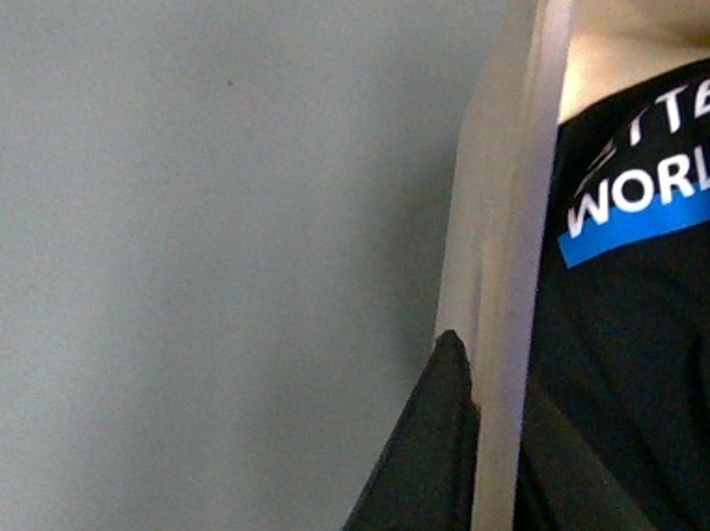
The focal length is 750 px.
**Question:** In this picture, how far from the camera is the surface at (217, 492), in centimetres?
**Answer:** 39.2 centimetres

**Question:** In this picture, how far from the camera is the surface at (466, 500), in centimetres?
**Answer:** 7.3 centimetres

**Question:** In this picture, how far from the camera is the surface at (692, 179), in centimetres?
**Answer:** 24.0 centimetres

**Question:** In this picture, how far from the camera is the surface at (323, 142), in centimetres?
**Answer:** 45.3 centimetres

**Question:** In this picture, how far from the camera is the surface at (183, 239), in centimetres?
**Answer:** 43.5 centimetres

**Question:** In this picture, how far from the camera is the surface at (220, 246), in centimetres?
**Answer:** 43.4 centimetres

